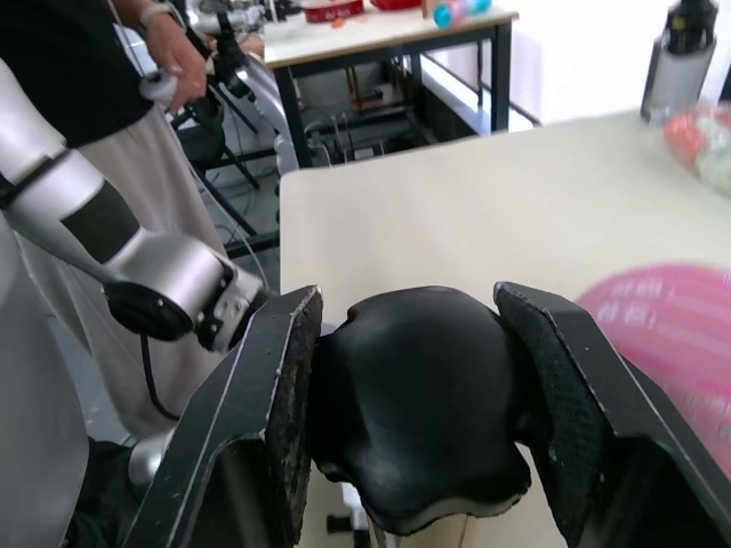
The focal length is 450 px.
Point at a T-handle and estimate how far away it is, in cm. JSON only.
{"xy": [418, 429], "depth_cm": 6.9}
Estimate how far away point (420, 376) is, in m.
0.072
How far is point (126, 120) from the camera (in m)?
0.743
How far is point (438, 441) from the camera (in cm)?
6.8
